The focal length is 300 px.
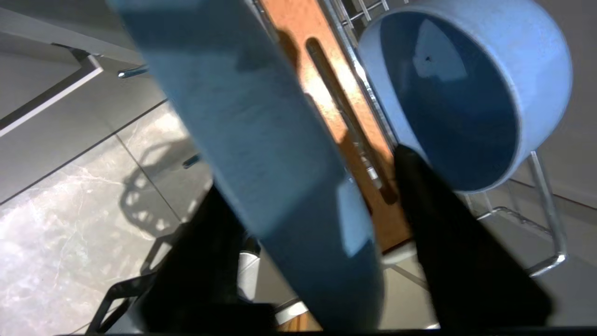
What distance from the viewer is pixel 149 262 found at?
2.712 feet

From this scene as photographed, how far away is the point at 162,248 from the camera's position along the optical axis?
81.8 cm

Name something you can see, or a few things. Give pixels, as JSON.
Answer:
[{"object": "bowl", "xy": [467, 88]}, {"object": "slotted wooden strip", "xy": [322, 92]}, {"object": "plate", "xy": [261, 153]}]
